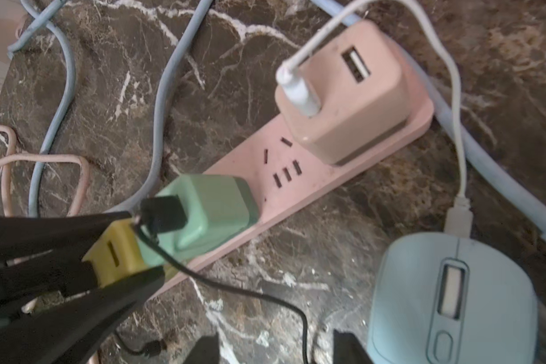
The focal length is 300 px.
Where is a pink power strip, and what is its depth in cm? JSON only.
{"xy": [288, 178], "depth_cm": 15.5}
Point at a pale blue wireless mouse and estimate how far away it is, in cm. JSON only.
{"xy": [451, 342], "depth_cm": 11.2}
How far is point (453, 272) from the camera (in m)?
0.121
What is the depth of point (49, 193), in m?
0.312
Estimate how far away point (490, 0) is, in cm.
14.3
